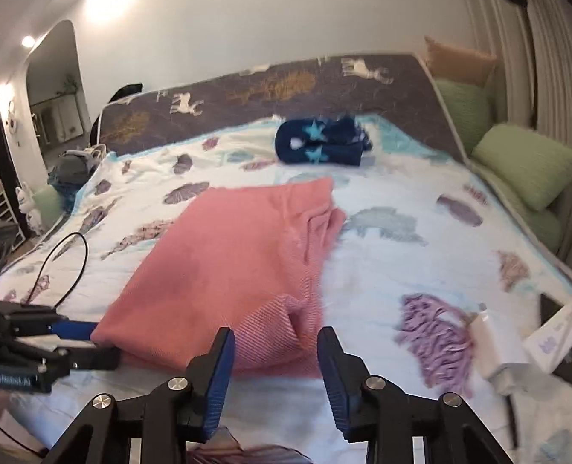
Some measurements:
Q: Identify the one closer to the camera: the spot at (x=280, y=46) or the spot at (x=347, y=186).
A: In the comparison between the spot at (x=280, y=46) and the spot at (x=347, y=186), the closer to the camera is the spot at (x=347, y=186).
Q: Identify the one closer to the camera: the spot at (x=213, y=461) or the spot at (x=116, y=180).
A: In the comparison between the spot at (x=213, y=461) and the spot at (x=116, y=180), the closer to the camera is the spot at (x=213, y=461).
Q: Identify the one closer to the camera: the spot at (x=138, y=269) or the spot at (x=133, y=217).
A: In the comparison between the spot at (x=138, y=269) and the spot at (x=133, y=217), the closer to the camera is the spot at (x=138, y=269).
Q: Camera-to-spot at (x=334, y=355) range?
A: The distance between the lens and the spot at (x=334, y=355) is 8.9 centimetres.
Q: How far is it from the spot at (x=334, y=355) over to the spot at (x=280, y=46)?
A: Measured point to point, the spot at (x=334, y=355) and the spot at (x=280, y=46) are 159.2 centimetres apart.
